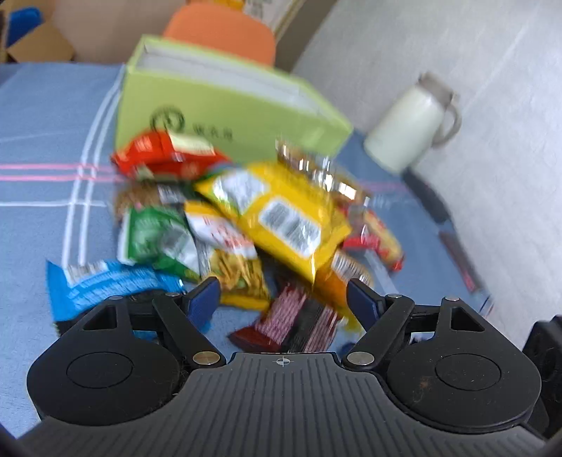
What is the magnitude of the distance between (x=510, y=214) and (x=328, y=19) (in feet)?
3.383

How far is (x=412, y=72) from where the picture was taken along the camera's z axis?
2.051ft

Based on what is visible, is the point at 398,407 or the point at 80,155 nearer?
the point at 398,407

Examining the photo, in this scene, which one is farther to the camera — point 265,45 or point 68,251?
point 265,45

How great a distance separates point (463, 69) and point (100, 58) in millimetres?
1031

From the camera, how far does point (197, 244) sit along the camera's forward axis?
18.4cm

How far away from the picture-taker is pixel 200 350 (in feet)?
0.207

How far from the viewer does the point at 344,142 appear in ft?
1.122

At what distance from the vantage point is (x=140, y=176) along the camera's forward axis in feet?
0.570

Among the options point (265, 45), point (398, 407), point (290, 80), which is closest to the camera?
point (398, 407)

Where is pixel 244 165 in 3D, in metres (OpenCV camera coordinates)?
(-0.051, -0.067, 0.313)

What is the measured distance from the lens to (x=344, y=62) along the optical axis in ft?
2.753

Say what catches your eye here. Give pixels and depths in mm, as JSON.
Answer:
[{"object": "green box", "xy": [225, 105], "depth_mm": 239}, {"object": "large yellow packet", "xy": [281, 214], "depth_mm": 187}, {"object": "dark red packet", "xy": [295, 320], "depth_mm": 174}, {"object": "white jug", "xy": [411, 130], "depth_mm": 531}]

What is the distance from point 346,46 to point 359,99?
0.848ft

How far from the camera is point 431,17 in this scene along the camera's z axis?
1.747ft

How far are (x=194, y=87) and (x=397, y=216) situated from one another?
39.0 centimetres

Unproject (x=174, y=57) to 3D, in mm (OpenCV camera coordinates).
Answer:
(-159, -230, 295)

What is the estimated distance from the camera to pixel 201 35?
55.8 centimetres
